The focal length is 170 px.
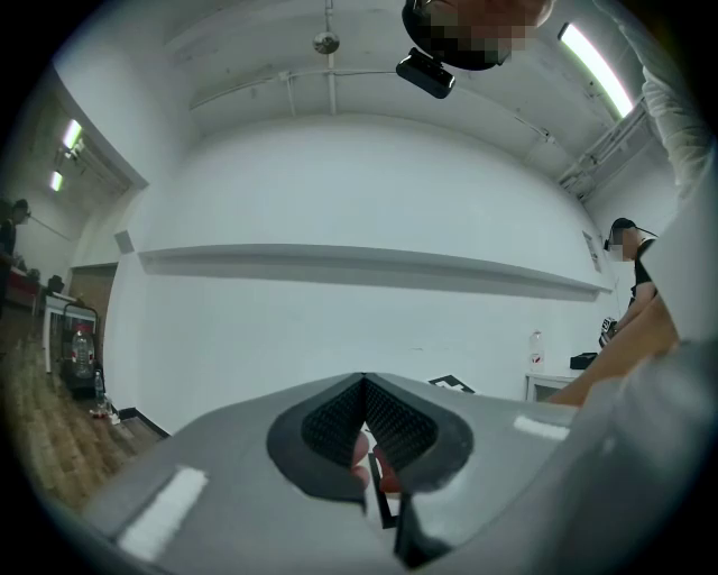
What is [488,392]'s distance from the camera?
30.08 inches

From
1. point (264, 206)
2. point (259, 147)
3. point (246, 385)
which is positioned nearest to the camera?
point (246, 385)

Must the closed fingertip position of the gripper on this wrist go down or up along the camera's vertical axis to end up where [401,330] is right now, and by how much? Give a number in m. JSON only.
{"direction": "down", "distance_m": 0.171}

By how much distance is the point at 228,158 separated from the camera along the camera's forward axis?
96.2cm

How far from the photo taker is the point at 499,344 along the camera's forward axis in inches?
33.36

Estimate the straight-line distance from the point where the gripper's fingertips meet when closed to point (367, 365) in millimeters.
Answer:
761

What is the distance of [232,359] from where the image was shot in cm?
74.8

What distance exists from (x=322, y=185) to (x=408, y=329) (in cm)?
94.3

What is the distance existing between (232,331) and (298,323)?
15.61 inches

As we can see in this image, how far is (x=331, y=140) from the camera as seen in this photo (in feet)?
3.379

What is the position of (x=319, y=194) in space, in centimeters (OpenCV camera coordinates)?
(-23.4, -52.2, 86.8)

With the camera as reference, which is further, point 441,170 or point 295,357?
point 441,170

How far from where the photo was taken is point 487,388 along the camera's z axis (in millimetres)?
773

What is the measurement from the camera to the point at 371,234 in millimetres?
814

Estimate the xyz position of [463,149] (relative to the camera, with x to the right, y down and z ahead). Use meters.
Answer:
(0.929, -1.242, 1.132)

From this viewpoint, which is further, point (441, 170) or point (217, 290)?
point (441, 170)

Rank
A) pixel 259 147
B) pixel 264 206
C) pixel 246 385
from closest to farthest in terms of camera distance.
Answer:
pixel 246 385 < pixel 264 206 < pixel 259 147

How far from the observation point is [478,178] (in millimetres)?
1028

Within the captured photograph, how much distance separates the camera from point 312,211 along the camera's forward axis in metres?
0.834

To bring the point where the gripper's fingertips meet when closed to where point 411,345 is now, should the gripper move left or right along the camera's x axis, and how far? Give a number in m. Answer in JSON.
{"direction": "right", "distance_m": 0.252}

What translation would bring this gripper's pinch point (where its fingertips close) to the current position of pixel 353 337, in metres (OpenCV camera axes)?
(-0.042, 0.198, 0.717)

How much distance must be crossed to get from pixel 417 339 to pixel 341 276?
526mm

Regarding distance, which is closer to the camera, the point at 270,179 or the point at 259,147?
the point at 270,179

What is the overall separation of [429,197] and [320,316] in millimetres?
935

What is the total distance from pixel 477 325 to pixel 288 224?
3.927 feet

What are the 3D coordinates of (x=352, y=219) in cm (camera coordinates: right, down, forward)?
(-4.1, -34.9, 83.1)

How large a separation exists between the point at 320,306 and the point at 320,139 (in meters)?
1.242
